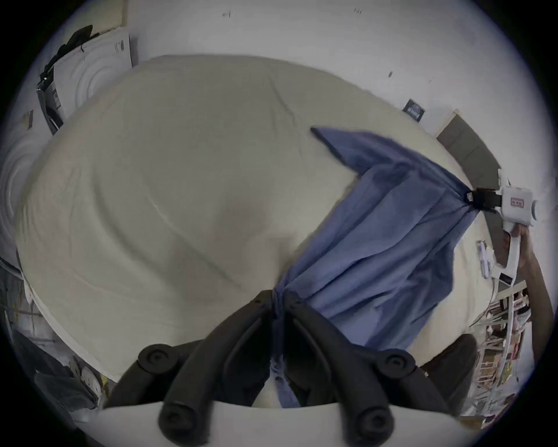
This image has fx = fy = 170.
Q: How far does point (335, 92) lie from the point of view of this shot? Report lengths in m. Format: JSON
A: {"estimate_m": 0.389}
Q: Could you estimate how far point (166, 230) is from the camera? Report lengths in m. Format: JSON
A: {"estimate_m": 0.123}
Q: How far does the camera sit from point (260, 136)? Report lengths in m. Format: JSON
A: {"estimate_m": 0.193}
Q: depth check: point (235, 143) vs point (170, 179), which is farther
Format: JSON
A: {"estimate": "point (235, 143)"}
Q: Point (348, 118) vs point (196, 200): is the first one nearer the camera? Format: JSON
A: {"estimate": false}
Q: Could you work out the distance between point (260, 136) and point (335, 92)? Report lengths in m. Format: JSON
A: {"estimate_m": 0.412}
